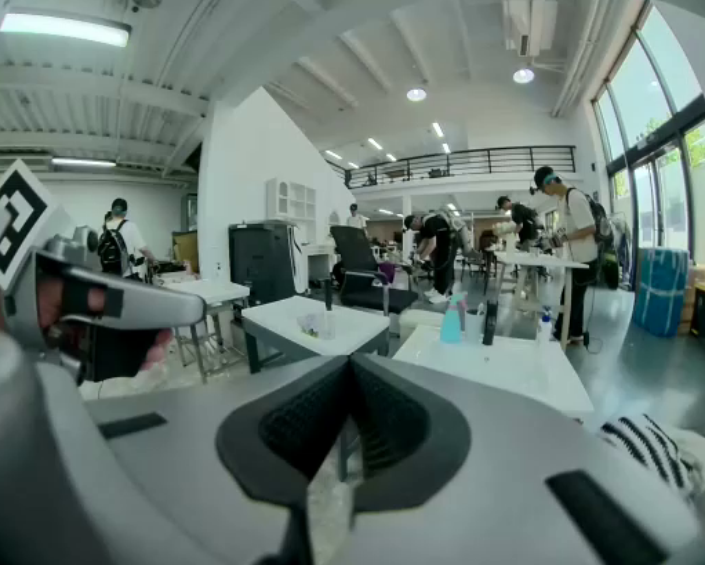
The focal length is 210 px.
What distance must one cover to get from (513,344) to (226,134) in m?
2.769

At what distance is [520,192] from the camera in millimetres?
4444

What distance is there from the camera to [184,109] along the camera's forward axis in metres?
1.449

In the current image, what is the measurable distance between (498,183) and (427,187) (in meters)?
2.043

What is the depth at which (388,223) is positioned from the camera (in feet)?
28.747

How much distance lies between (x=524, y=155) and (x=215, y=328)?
7321 mm

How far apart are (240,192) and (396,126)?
6193 mm

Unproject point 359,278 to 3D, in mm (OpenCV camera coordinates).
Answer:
(52, -30, 1577)

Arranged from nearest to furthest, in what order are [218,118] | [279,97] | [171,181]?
[218,118] → [171,181] → [279,97]

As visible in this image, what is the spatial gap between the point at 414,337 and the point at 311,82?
7433 millimetres

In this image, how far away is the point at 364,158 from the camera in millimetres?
8633

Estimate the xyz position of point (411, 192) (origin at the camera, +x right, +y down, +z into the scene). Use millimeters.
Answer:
(1835, -2736, 5875)

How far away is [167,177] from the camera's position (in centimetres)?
297.7

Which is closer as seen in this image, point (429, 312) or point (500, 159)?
point (429, 312)

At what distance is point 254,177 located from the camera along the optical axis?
2.753 m

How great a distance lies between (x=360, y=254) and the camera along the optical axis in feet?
5.503

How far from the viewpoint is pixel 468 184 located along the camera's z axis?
4.901 metres

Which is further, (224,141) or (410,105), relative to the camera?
(410,105)

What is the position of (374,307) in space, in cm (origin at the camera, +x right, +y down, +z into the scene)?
(14.4, 16.4, 136.4)

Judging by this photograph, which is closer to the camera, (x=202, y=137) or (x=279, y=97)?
(x=202, y=137)

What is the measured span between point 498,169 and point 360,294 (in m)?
5.971

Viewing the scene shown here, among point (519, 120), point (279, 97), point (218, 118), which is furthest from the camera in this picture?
point (279, 97)

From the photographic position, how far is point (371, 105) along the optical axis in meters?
5.747
